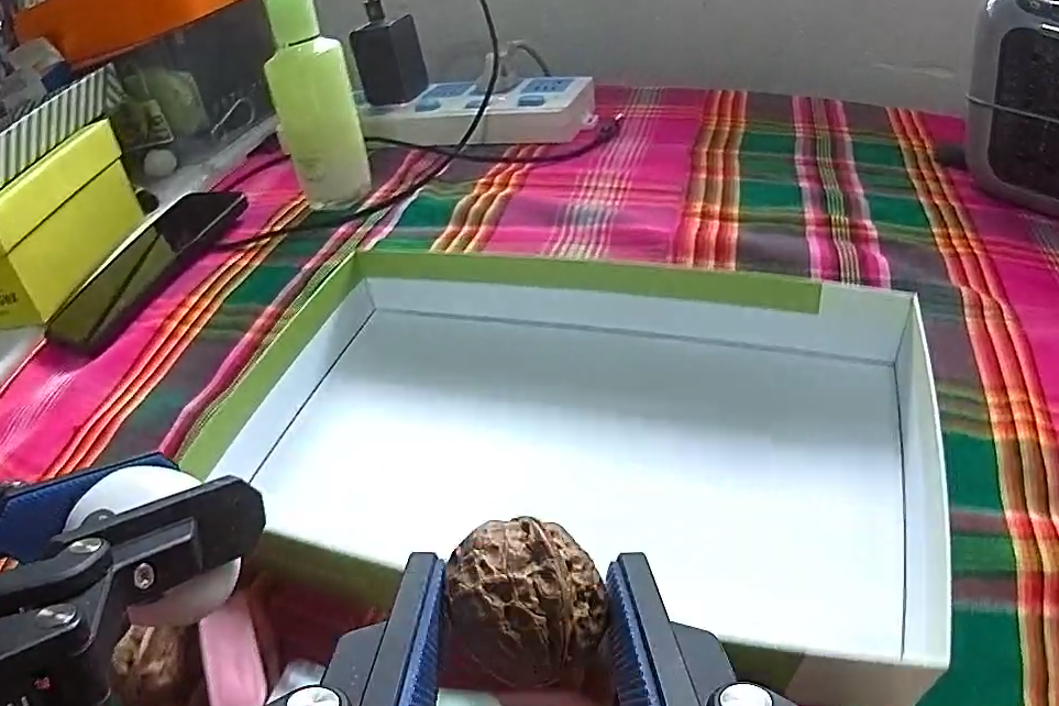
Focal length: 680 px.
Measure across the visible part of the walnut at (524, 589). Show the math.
Real span ≈ 2.9 cm
Edge pixels: (518, 518), (533, 686)
Span in the image = √((533 - 518)² + (686 - 518)²) = 169 px
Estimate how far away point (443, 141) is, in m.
0.46
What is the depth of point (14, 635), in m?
0.07
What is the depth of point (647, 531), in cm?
21.1
